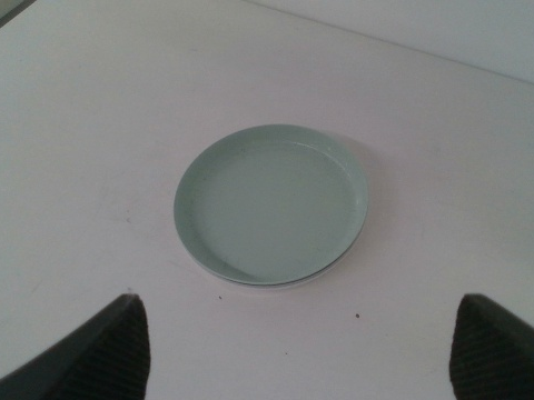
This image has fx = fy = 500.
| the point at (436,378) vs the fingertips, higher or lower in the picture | Lower |
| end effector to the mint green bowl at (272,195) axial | 37 centimeters |
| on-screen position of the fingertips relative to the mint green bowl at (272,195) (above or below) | Below |
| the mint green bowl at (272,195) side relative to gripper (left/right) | Left |
